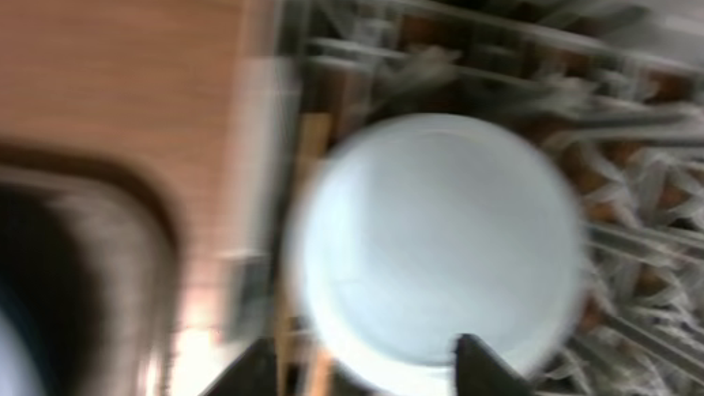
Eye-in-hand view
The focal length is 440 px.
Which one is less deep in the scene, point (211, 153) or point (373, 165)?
Point (373, 165).
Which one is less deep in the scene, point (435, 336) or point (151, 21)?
Point (435, 336).
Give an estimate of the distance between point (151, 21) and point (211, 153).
7.3 cm.
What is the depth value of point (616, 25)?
24.0 cm.
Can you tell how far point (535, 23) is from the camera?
24.1 cm.
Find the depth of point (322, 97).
23.4 cm.
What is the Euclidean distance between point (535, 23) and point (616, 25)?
4.4 cm.
